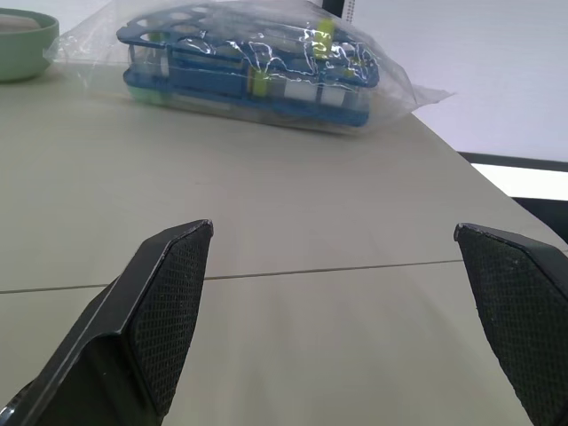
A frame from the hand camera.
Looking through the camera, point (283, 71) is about 36.1 centimetres away.
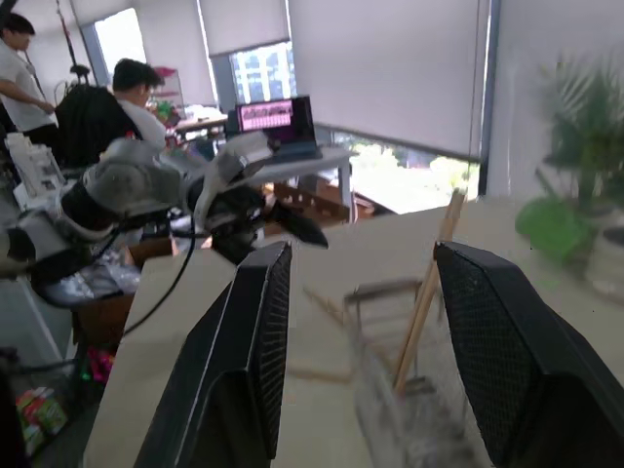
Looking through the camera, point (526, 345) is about 6.1 centimetres away.
